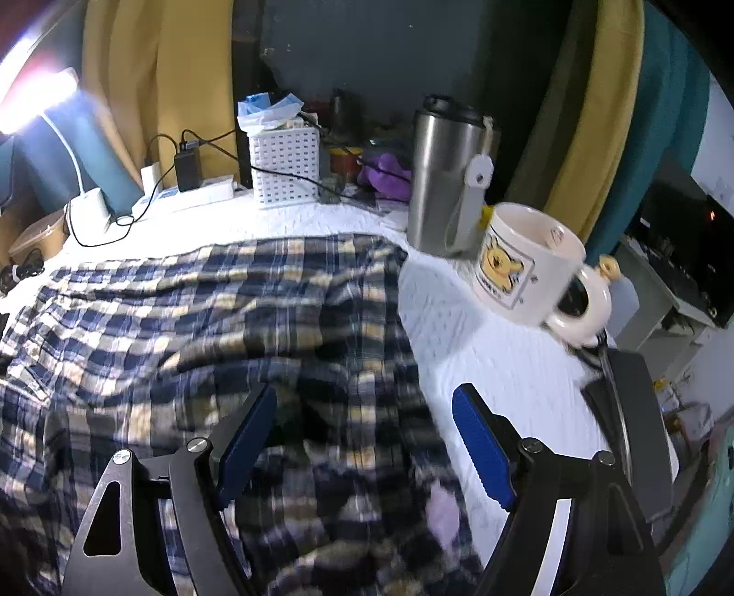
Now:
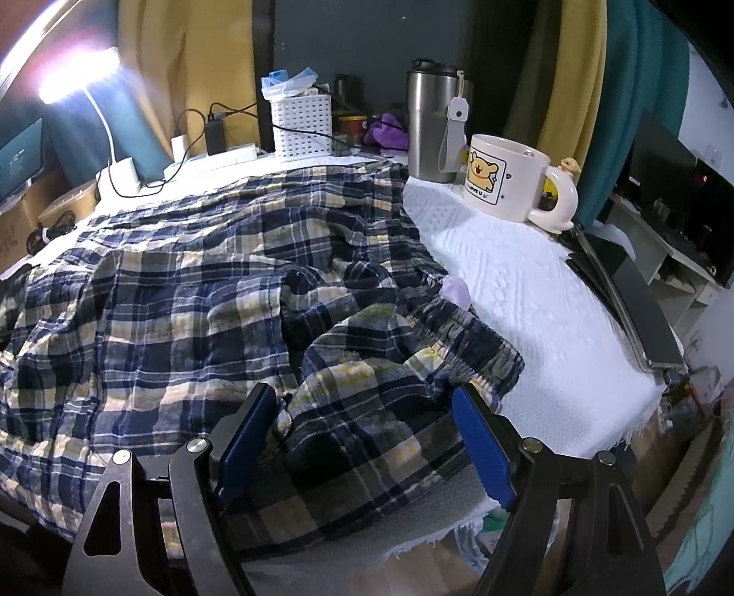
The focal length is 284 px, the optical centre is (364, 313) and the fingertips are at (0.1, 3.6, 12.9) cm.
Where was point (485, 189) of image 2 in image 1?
[501, 288]
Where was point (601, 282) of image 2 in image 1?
[612, 417]
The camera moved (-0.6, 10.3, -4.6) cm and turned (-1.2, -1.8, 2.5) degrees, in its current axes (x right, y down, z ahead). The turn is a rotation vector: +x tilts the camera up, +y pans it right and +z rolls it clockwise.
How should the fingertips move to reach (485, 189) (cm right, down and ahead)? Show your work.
In image 1: (501, 288)
Lens distortion: too large to triangulate
Depth by eye ≈ 26.7 cm
Right of the camera ≈ 13.1 cm
Down from the camera ≈ -13.4 cm
From the fingertips = (right, down, depth) - fingertips = (13.1, -13.4, 26.7) - (0.1, 3.6, 12.9) = (13.0, -17.0, 13.8) cm
Between the fingers? no
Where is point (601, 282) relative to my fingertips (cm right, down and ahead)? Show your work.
In image 1: (612, 417)
Lens distortion: too large to triangulate
Depth by eye ≈ 18.9 cm
Right of the camera ≈ 21.4 cm
Down from the camera ≈ -2.8 cm
From the fingertips = (right, down, depth) - fingertips = (21.4, -2.8, 18.9) - (0.1, 3.6, 12.9) = (21.3, -6.4, 6.0) cm
Between the fingers? no
